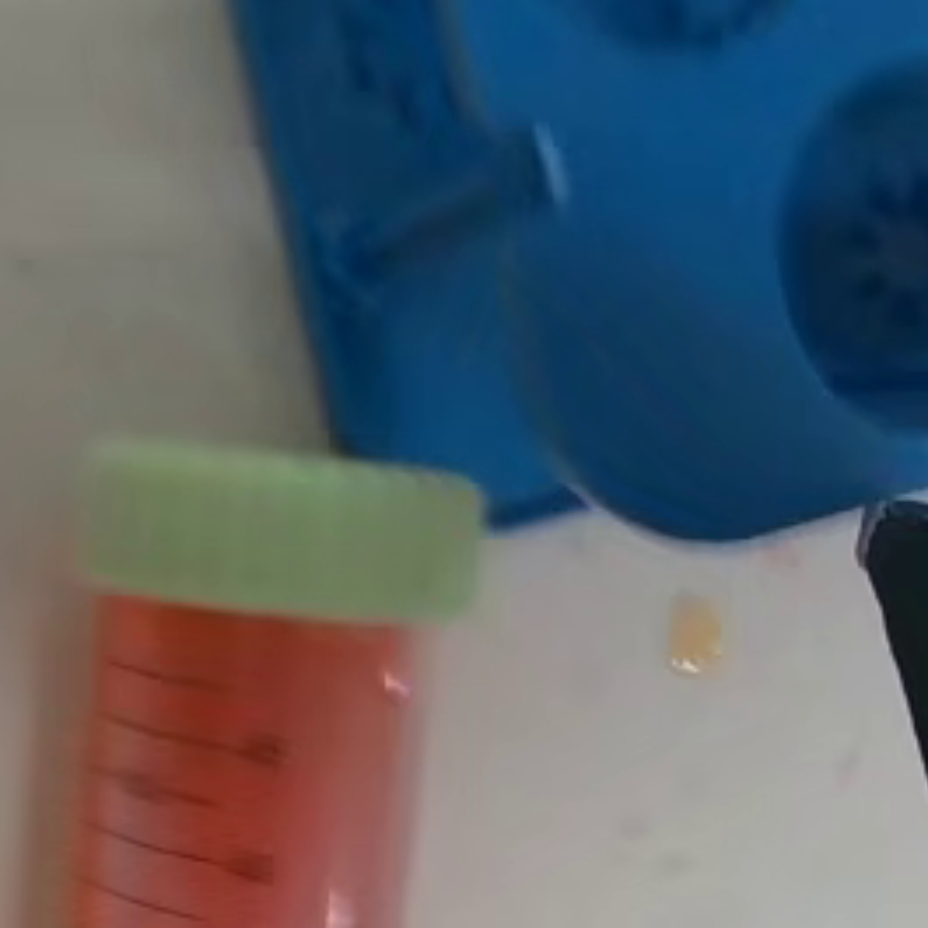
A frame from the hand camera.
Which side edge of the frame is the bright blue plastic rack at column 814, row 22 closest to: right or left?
right
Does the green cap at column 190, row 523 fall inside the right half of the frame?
no
